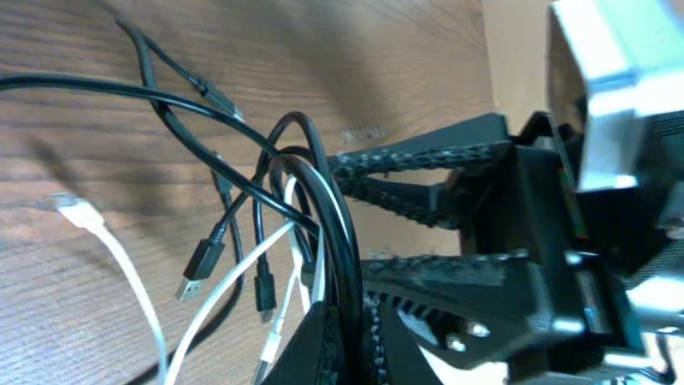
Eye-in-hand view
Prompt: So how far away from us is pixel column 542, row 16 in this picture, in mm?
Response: 741 mm

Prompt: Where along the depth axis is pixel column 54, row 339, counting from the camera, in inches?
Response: 8.2 in

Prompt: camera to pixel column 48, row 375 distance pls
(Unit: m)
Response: 0.207 m

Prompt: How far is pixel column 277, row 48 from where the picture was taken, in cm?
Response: 34.5 cm

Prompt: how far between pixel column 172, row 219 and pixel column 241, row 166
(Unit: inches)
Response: 2.7 in

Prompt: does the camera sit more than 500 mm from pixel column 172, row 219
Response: nope

